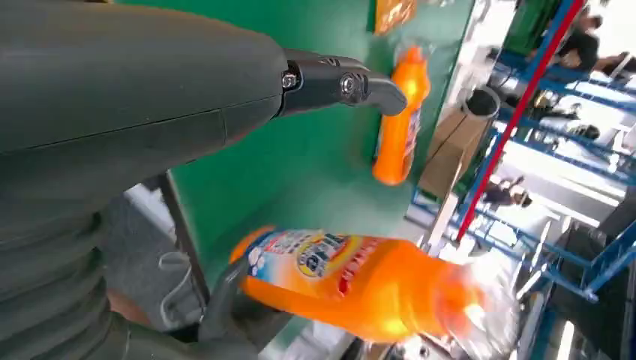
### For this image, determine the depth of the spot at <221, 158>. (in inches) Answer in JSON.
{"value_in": 13.9}

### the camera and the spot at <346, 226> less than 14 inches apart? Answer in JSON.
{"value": false}

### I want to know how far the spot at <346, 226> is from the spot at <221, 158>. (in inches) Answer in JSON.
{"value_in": 17.7}

